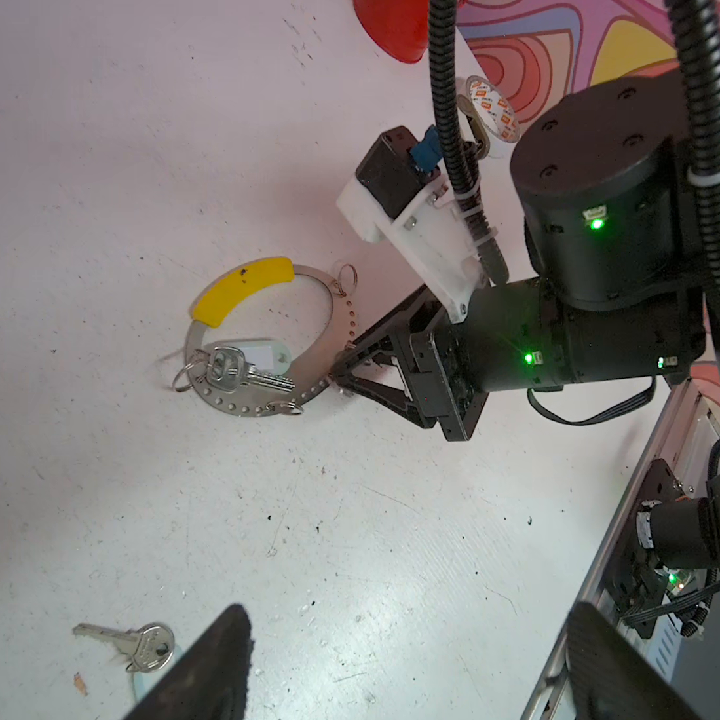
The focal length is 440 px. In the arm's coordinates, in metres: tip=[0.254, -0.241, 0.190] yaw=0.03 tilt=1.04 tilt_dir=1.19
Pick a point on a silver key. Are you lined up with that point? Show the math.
Silver key: at (229, 369)
Where the gripper would land if lowered straight down: (210, 620)
Offset right in the picture ≈ -0.012 m (measured in the arm's xy plane; from this camera angle, the point appears right of the landing spot)
Offset up in the picture ≈ 0.130 m
Picture right, in the arm's axes = (cos(yaw), sin(yaw)) = (cos(0.03), sin(0.03)) = (1.000, 0.030)
Picture up, in the arm's axes = (-sin(yaw), cos(yaw)) = (-0.030, 1.000)
Move = offset right * picture right + offset up * picture up = -0.012 * (1.000, 0.030) + 0.130 * (-0.030, 1.000) = (-0.016, 0.130) m
Target = tip + move = (0.254, -0.241) + (-0.016, 0.130) = (0.238, -0.111) m
Length of the move = sqrt((-0.016)^2 + 0.130^2) = 0.131 m
Lined up (within 0.02 m)? 0.131 >= 0.02, so no
